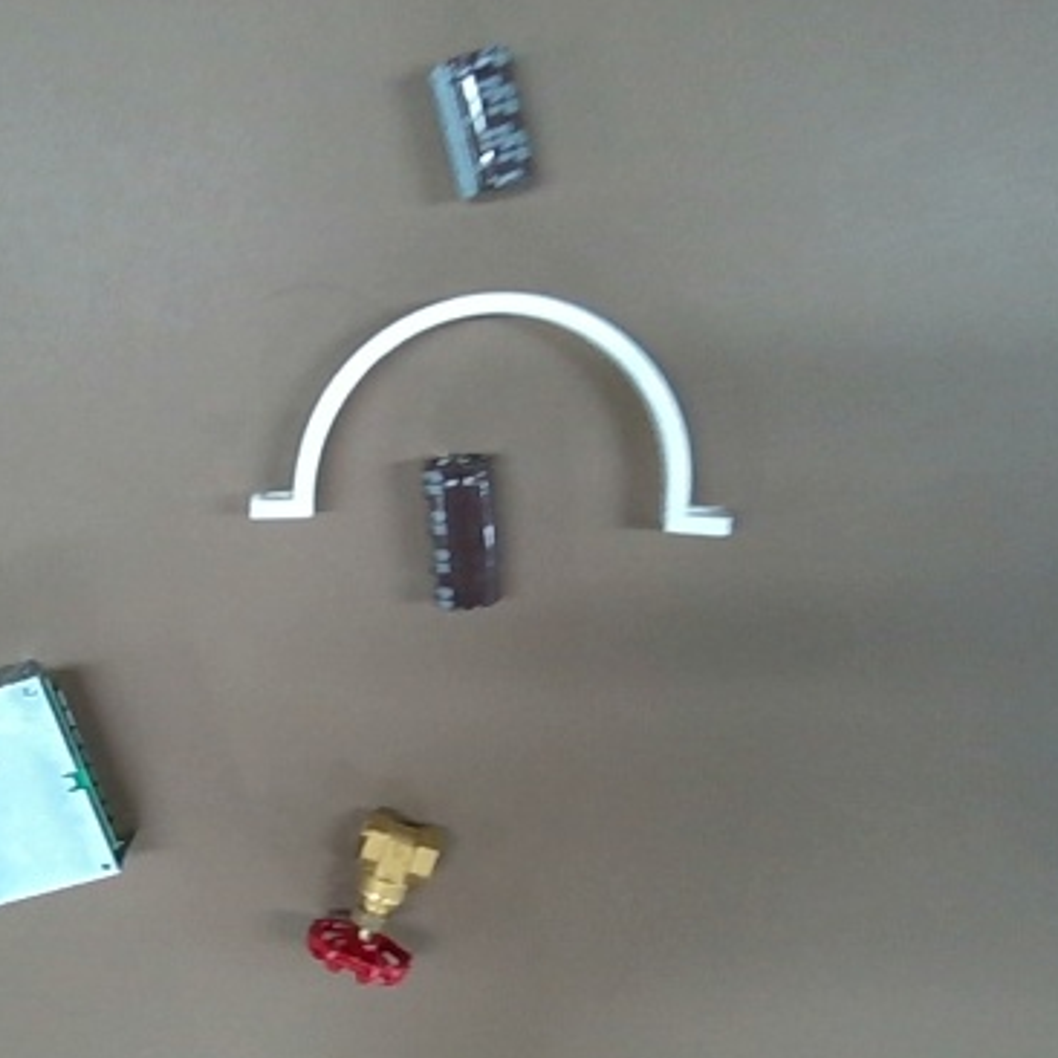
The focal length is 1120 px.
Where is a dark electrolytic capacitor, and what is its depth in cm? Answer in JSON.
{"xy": [461, 501], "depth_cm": 45.7}
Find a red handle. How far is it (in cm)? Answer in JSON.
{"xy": [339, 946], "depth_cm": 52.2}
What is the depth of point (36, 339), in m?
0.459
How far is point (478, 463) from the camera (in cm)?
45.6
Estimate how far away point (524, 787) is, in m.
0.528
